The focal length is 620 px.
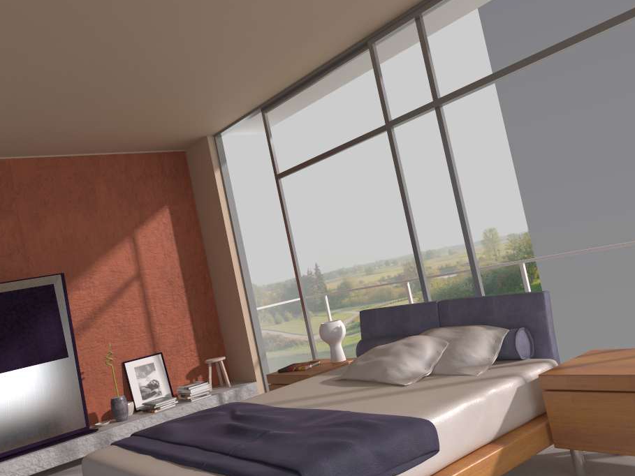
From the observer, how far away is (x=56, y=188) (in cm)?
660

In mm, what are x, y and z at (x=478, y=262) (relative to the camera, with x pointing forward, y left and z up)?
(23848, -6186, -952)

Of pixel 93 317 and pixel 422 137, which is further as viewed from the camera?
pixel 422 137

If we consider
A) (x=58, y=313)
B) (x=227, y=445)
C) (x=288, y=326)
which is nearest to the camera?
(x=227, y=445)

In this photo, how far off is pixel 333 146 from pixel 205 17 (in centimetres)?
2022

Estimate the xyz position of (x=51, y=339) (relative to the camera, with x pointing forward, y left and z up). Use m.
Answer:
(5.89, 2.55, -0.97)

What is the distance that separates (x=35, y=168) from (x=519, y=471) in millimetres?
5490

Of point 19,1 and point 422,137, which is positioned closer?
point 19,1

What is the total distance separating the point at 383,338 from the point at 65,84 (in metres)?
3.12

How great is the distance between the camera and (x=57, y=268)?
6.46m

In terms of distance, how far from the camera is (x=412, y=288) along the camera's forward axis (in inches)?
939

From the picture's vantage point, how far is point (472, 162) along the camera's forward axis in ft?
79.0

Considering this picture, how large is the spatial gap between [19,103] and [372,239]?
19.6 meters

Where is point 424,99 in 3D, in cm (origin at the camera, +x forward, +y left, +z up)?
(2425, -416, 540)

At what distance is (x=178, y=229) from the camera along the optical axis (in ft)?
24.2

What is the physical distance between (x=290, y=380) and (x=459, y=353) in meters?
1.73

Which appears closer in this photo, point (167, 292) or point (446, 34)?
point (167, 292)

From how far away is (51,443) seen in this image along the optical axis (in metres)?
5.72

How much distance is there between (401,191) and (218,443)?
2.75 metres

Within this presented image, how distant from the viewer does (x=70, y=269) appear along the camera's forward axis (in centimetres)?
653

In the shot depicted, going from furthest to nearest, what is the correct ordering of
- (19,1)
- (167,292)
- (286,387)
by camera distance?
1. (167,292)
2. (286,387)
3. (19,1)

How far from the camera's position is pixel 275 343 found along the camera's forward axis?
23849mm

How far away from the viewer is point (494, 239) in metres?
23.9
